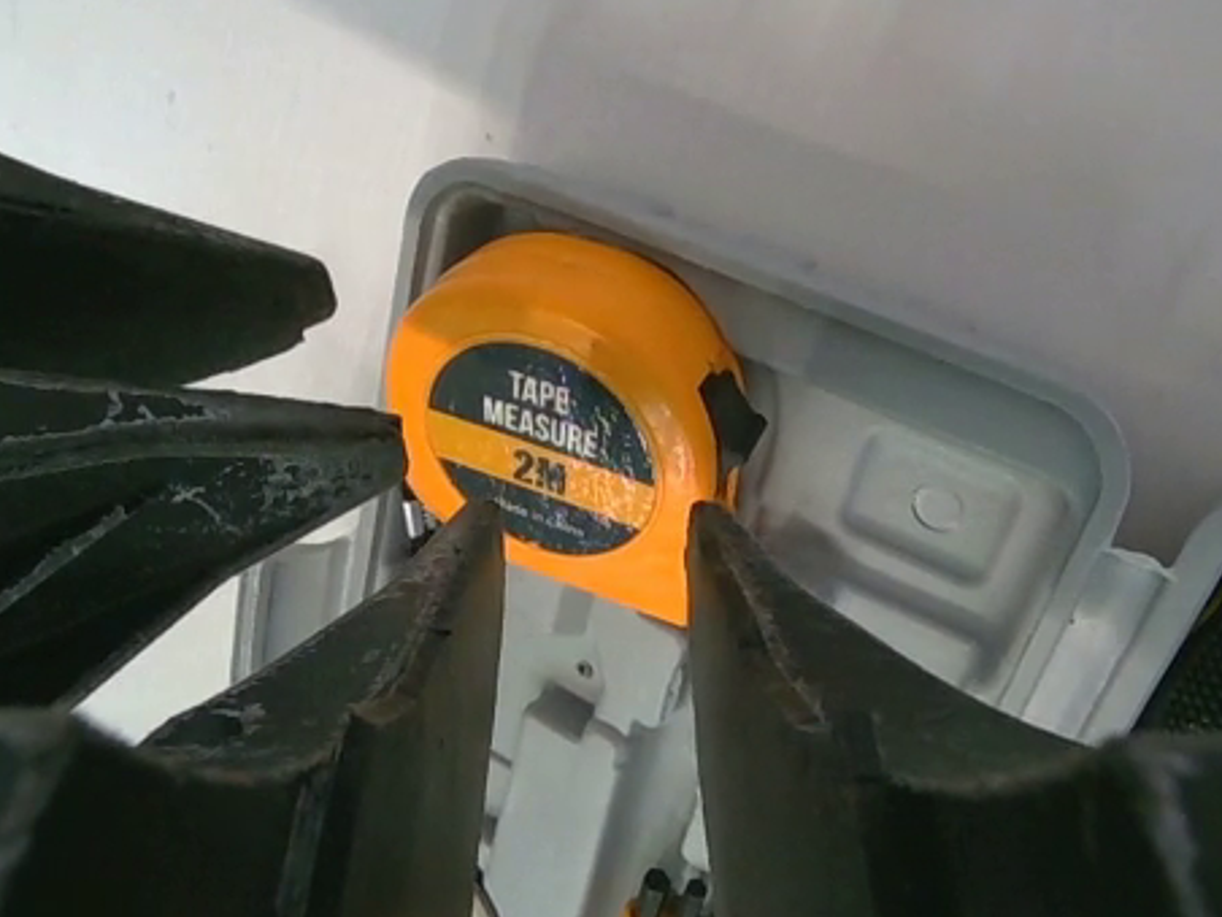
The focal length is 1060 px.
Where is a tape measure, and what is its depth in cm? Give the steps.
Position in the image: (563, 382)
Edges: (393, 338), (736, 471)
Apparent span = sqrt((736 - 393)**2 + (471 - 338)**2) = 368 px
True span ~ 5.9 cm
Depth = focal length * true span / apparent span = 1060 * 5.9 / 368 = 17.0 cm
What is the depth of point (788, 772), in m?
0.07
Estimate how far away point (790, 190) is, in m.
0.17
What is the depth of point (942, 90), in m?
0.16
